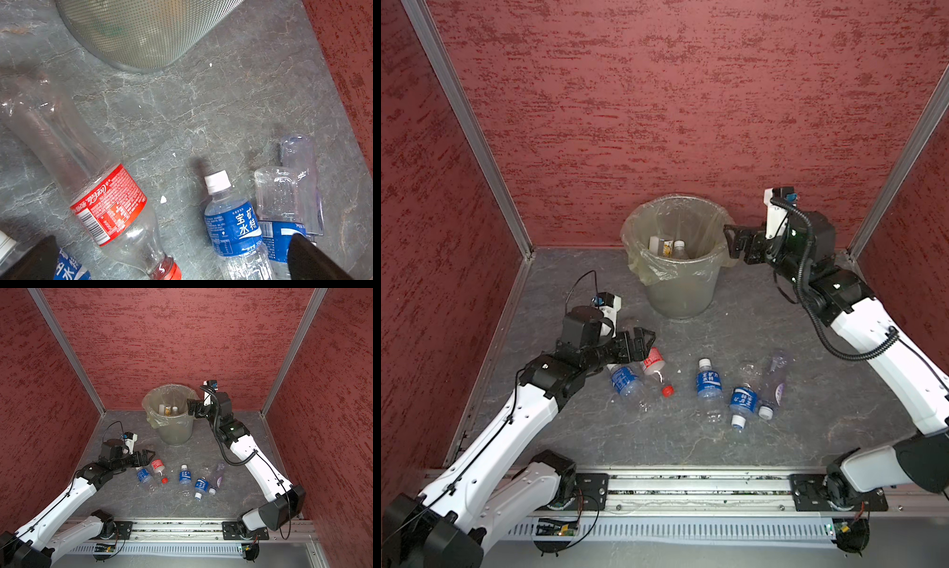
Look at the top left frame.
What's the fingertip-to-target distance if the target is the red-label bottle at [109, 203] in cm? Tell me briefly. Looks like 13.5 cm.
